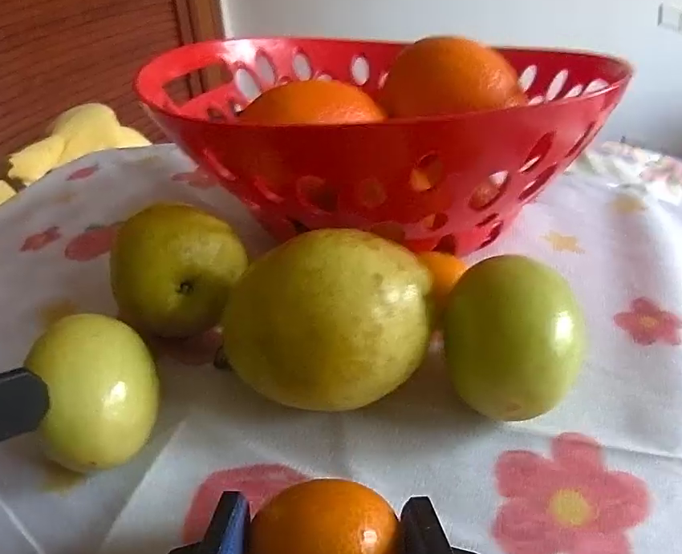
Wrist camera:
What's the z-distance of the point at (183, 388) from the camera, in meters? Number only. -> 0.179
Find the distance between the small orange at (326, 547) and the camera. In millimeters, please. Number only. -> 92
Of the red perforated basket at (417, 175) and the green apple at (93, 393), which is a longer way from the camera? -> red perforated basket
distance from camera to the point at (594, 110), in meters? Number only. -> 0.160
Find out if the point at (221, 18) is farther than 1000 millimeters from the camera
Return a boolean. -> True
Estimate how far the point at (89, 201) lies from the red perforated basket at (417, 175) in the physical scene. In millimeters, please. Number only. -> 294
